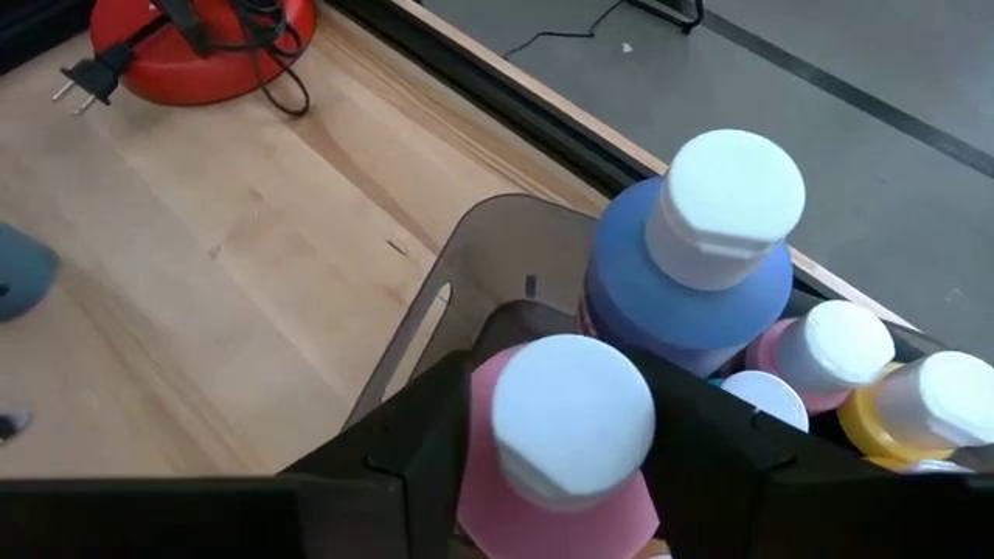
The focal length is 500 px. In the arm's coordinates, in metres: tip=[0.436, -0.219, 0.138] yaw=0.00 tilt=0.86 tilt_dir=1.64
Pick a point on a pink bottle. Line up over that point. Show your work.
Pink bottle: pixel (563, 435)
Spot straight below the gripper: (556, 365)
Offset right in the picture ≈ 0.000 m
Offset up in the picture ≈ -0.019 m
Picture right, in the arm's axes = (cos(yaw), sin(yaw)) = (cos(0.00), sin(0.00)) = (1.000, 0.000)
Picture up, in the arm's axes = (-sin(yaw), cos(yaw)) = (0.000, 1.000)
Move = offset right × picture right + offset up × picture up = 0.000 × (1.000, 0.000) + (-0.019) × (0.000, 1.000) = (0.000, -0.019) m
New position = tip + move = (0.436, -0.219) + (0.000, -0.019) = (0.436, -0.238) m
Distance to move = √(0.000² + (-0.019)²) = 0.019 m
Lined up before moving (within 0.02 m)? 0.019 < 0.02, so yes
